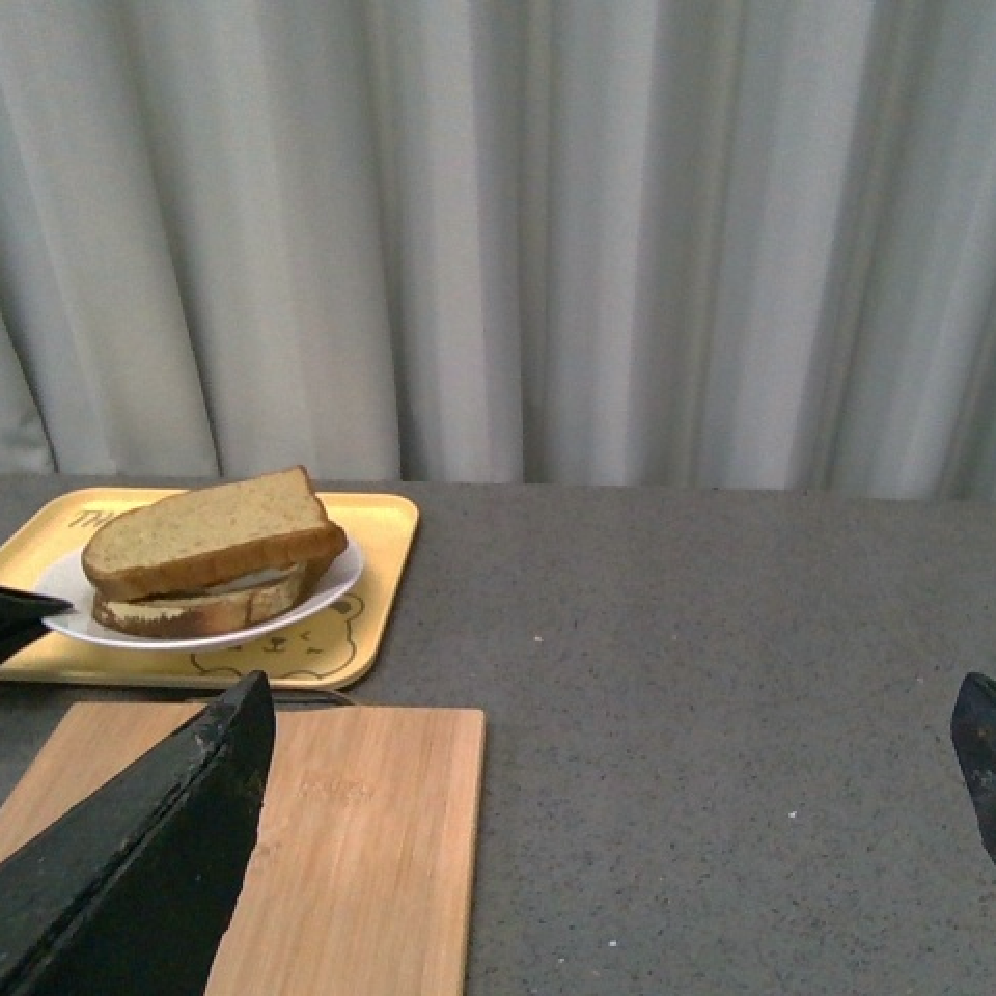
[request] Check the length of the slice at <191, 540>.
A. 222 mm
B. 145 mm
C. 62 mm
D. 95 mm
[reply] B.
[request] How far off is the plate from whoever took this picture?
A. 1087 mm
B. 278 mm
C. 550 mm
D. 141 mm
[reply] C.
